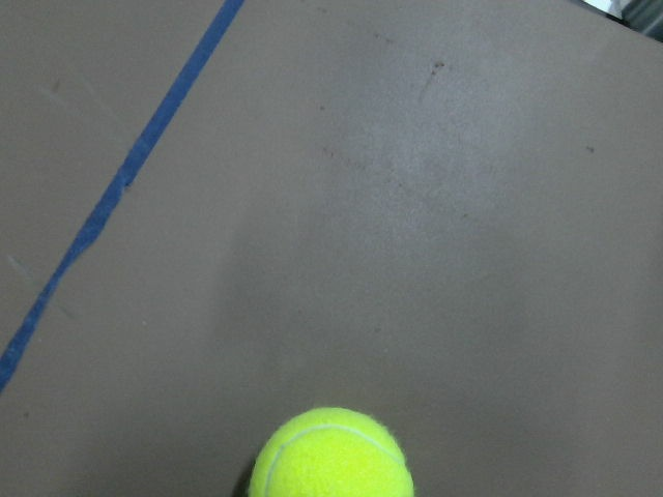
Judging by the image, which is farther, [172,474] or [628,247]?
[628,247]

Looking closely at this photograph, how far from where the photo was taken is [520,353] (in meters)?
0.25

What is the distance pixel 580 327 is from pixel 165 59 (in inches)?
10.82

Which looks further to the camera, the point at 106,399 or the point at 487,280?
the point at 487,280

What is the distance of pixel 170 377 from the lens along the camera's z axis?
0.787 ft

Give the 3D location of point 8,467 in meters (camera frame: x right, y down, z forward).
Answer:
(-0.154, 0.105, 0.227)

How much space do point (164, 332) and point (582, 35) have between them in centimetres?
30.1

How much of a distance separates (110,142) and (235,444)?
0.568ft

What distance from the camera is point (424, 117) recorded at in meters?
0.28

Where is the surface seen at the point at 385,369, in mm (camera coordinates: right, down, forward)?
(27, 63, 247)

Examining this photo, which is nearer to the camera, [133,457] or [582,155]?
[133,457]

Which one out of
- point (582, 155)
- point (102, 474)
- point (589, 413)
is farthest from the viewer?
point (582, 155)

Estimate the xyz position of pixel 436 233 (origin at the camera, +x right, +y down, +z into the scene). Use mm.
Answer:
(57, -7, 263)

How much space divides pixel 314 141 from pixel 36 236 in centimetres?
15.5

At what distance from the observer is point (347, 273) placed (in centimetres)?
25.6

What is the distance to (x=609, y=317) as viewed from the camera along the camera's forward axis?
0.855 feet

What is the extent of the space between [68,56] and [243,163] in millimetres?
118

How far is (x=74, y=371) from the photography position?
0.778 feet

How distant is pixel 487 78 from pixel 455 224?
9.3 cm

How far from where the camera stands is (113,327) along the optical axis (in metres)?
0.24

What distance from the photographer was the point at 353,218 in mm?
262

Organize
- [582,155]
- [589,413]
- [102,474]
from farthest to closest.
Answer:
1. [582,155]
2. [589,413]
3. [102,474]

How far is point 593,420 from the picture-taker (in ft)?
0.82
